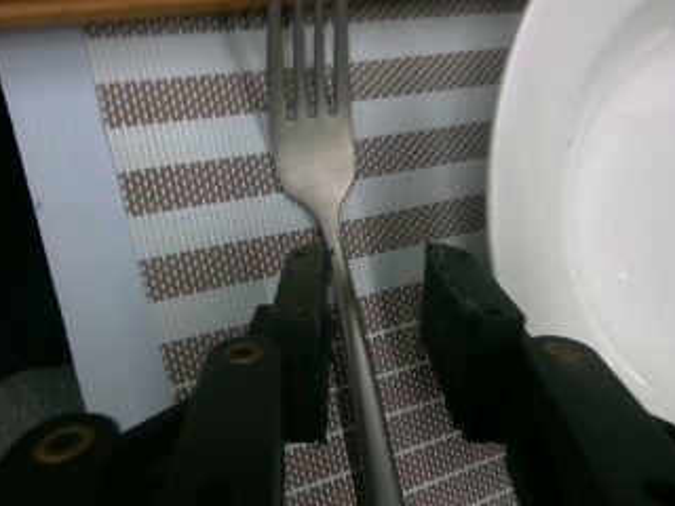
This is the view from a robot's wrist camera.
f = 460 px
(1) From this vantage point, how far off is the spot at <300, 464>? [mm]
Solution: I'd say 132 millimetres.
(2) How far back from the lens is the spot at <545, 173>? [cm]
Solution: The camera is 11.8 centimetres from the spot at <545, 173>.
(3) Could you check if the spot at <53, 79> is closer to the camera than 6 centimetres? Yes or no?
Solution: no
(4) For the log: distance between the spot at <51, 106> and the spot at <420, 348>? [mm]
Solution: I get 120 millimetres.
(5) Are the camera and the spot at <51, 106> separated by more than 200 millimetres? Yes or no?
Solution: no
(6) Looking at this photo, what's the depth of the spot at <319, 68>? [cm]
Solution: About 12.6 centimetres.
